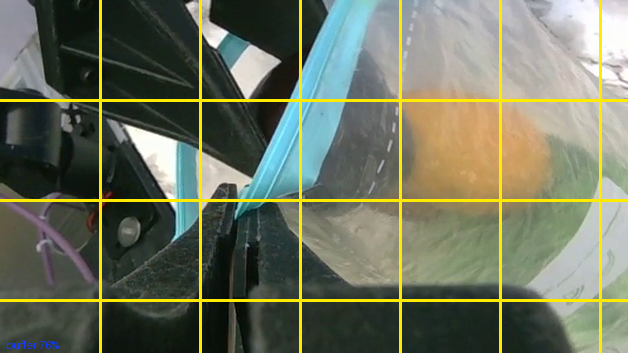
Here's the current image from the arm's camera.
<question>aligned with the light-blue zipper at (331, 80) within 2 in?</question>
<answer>Yes</answer>
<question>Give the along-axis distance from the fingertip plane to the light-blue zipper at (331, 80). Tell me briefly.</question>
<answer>0.6 in in the pointing direction.</answer>
